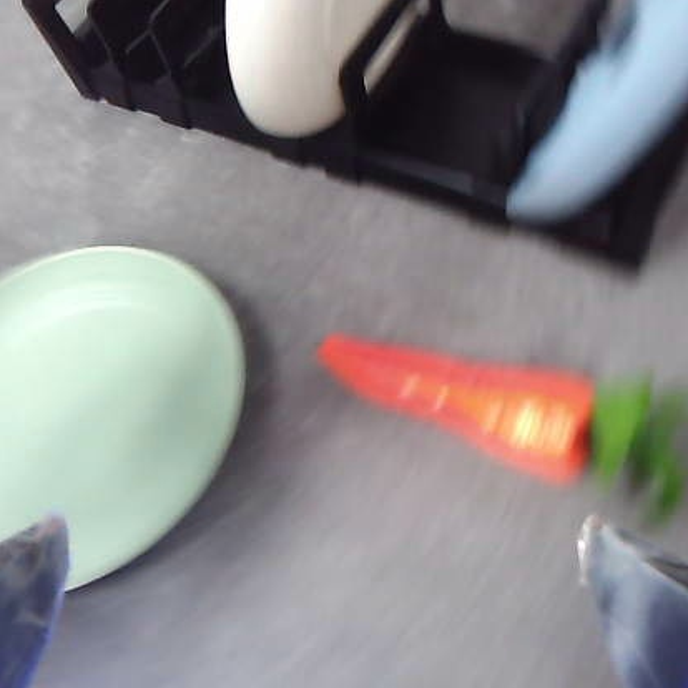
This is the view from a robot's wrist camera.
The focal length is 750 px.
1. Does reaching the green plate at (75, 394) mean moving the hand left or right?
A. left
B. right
A
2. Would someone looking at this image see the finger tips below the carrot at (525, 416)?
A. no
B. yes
B
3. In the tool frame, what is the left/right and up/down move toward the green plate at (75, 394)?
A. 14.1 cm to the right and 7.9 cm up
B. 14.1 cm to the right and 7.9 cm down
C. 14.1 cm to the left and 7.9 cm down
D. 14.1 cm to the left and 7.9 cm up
C
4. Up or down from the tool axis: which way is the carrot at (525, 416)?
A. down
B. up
A
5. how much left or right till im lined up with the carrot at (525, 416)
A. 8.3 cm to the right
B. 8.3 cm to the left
A
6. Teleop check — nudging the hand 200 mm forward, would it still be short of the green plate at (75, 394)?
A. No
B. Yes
B
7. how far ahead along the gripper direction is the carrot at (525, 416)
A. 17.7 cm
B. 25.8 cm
A
